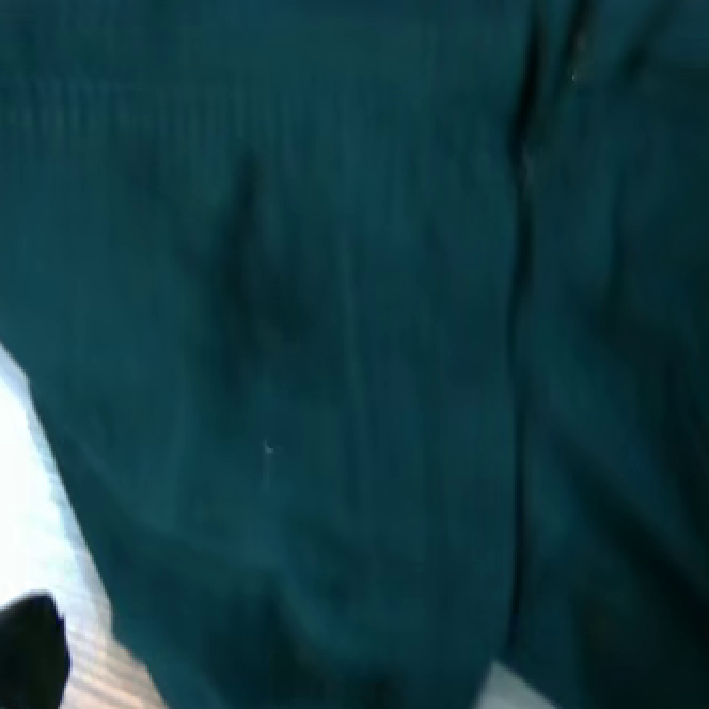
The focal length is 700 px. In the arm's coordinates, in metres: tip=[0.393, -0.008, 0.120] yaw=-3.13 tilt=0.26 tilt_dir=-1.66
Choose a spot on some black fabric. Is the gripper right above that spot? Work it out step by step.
Black fabric: at (537, 310)
Going straight down, the gripper lands at: (394, 415)
Offset right in the picture ≈ 0.044 m
Offset up in the picture ≈ 0.033 m
Picture right, in the arm's axes = (cos(yaw), sin(yaw)) = (cos(-3.13), sin(-3.13)) = (-1.000, -0.012)
Picture up, in the arm's axes = (-sin(yaw), cos(yaw)) = (0.012, -1.000)
Move = offset right · picture right + offset up · picture up = 0.044 · (-1.000, -0.012) + 0.033 · (0.012, -1.000) = (-0.044, -0.034) m
Goal = tip + move = (0.393, -0.008) + (-0.044, -0.034) = (0.349, -0.042) m
Distance to move = √((-0.044)² + (-0.034)²) = 0.056 m
Lined up (within 0.02 m)? 0.056 ≥ 0.02, so no
